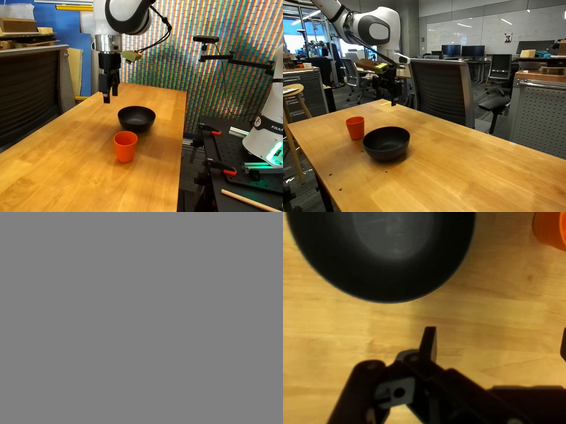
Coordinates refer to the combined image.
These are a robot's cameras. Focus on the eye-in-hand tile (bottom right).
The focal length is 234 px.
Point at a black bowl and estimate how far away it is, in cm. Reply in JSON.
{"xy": [385, 245], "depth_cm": 28.2}
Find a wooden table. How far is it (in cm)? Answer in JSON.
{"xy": [299, 337], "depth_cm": 30.8}
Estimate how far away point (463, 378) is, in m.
0.092
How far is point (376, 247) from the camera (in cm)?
28.1
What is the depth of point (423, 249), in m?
0.287
